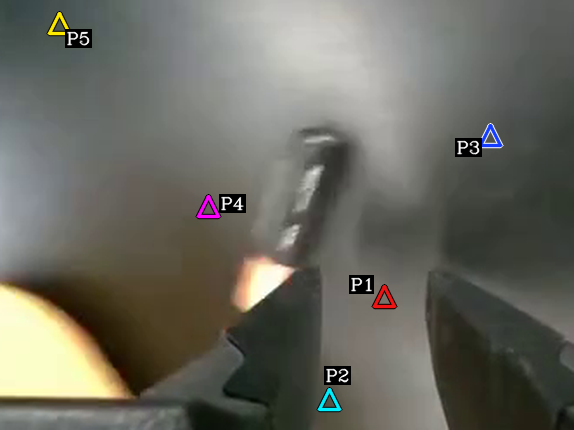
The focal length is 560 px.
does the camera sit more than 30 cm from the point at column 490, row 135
no
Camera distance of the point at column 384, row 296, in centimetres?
12.9 cm
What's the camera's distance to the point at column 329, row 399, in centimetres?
13.6 cm
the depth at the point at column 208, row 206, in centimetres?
13.9 cm
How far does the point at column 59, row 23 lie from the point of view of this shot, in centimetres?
14.5 cm
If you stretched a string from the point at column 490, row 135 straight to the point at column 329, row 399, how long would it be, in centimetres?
7.3 cm
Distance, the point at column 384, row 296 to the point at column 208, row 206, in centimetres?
4.8 cm
